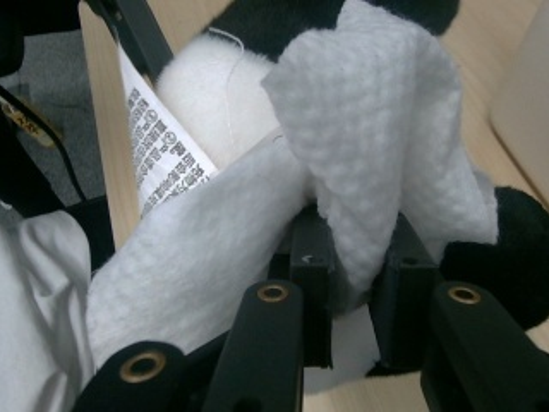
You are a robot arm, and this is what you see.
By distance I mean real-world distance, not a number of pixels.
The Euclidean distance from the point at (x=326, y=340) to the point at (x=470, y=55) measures 39.2cm.
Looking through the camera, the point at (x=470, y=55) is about 36.5cm away.
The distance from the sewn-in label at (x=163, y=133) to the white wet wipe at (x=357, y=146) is 5.6cm.
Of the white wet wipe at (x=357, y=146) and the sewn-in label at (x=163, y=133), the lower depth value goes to the white wet wipe.
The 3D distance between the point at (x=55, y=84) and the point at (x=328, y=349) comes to 155.6cm.
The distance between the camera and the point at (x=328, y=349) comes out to 7.5cm.
